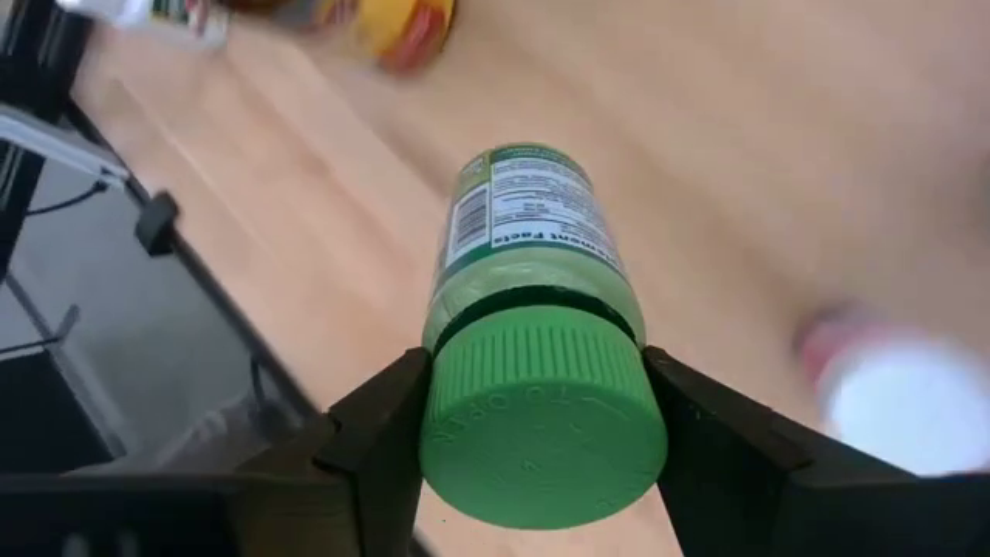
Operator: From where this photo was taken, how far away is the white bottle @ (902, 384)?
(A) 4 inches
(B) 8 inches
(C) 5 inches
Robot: C
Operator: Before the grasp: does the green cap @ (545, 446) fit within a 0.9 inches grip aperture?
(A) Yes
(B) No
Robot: B
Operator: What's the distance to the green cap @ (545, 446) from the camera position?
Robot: 3 inches.
